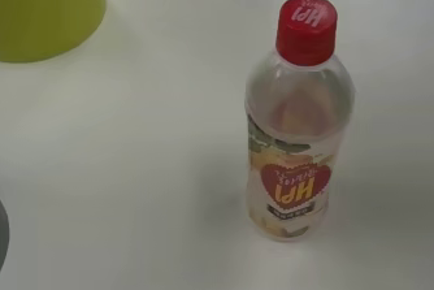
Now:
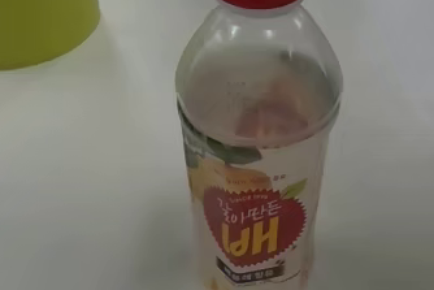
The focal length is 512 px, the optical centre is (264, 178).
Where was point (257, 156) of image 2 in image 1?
[307, 147]
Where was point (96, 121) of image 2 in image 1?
[134, 100]
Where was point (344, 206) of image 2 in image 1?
[341, 149]
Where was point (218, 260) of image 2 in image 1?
[269, 206]
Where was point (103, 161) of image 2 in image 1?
[150, 135]
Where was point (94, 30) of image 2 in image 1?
[105, 13]
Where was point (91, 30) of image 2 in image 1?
[103, 14]
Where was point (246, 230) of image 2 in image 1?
[293, 188]
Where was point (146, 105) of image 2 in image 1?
[170, 82]
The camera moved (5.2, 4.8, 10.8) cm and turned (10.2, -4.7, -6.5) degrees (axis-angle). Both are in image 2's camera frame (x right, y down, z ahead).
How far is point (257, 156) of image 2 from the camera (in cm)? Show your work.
Same point in image 1: (307, 147)
Lens distortion: small
With the camera's turn undone = (307, 147) rotated by (-10.2, 4.7, 6.5) degrees = (348, 246)
Shift in x = 348 - 257 = 91 px
Pixels from centre = 348 - 264 = 84 px
Depth = (focal length × move right - pixels from centre × move ahead) / shift = (512 × 5.2 - 84 × 10.8) / 91 = (2662.4 - 907.2) / 91 = 1755.2 / 91 = 19.3 cm
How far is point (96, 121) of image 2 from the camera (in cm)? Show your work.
Same point in image 1: (134, 100)
Lens distortion: small
With the camera's turn undone = (134, 100) rotated by (-10.2, 4.7, 6.5) degrees = (184, 181)
Shift in x = 184 - 96 = 88 px
Pixels from centre = 184 - 264 = -80 px
Depth = (focal length × move right - pixels from centre × move ahead) / shift = (512 × 5.2 - (-80) × 10.8) / 88 = (2662.4 - (-864)) / 88 = 3526.4 / 88 = 40.1 cm
